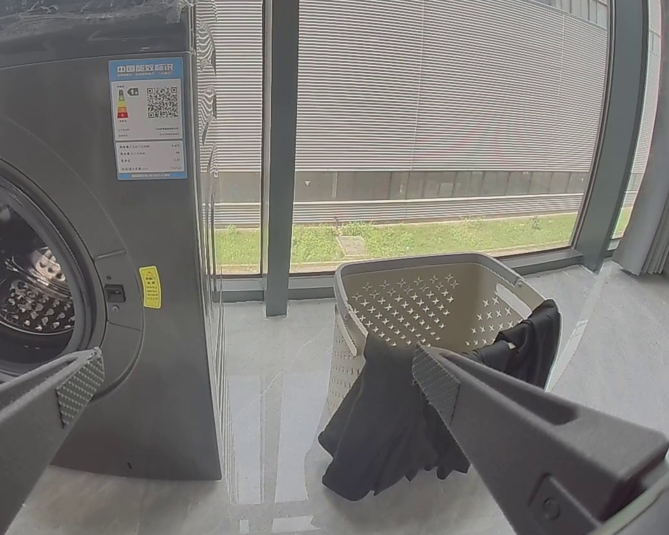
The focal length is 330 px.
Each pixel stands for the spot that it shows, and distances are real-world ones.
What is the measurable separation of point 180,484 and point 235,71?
0.97 meters

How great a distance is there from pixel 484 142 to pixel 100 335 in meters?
1.24

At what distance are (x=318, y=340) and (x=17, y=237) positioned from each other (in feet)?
2.70

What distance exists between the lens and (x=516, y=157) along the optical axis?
3.898 feet

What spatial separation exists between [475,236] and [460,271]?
2.064 ft

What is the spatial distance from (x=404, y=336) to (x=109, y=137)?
756 millimetres

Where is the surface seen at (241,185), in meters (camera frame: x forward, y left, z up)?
(0.932, 0.271, 0.237)

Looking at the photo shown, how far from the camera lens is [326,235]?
1.12 meters

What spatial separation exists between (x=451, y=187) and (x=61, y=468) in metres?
1.35

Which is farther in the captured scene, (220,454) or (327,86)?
(327,86)

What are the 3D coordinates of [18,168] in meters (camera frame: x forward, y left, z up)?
(0.221, 0.309, 0.084)

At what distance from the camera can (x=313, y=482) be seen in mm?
634

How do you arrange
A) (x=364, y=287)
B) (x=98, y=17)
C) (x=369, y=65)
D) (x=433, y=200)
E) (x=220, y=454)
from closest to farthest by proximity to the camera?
(x=98, y=17), (x=220, y=454), (x=364, y=287), (x=369, y=65), (x=433, y=200)

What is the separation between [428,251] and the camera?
1289mm

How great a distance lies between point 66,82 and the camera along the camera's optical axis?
0.19 metres

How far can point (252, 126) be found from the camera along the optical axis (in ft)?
2.76

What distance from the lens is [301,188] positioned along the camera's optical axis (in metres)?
1.01

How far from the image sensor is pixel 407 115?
3.200ft

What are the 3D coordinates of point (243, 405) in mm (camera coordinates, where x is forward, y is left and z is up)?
(765, 201, -334)

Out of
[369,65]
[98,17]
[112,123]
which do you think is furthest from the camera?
[369,65]

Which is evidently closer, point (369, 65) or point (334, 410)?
point (334, 410)

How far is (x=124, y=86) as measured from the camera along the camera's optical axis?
0.21m

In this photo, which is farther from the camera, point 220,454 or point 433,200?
point 433,200
